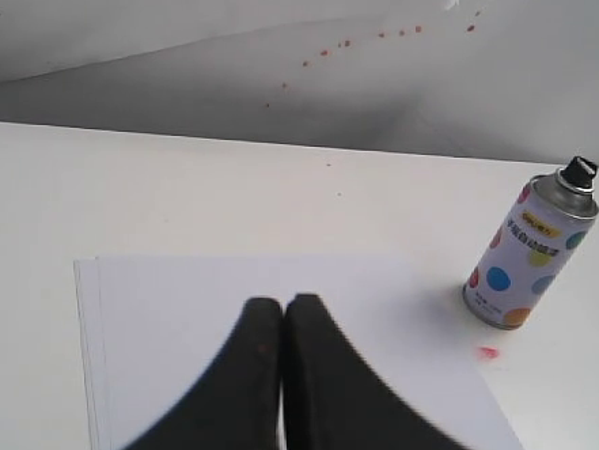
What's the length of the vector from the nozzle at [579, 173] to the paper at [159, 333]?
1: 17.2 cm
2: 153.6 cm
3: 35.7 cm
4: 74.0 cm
3
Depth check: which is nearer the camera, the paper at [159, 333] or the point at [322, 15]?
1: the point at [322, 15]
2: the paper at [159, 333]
2
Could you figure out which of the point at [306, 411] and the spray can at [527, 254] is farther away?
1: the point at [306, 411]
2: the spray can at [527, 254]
2
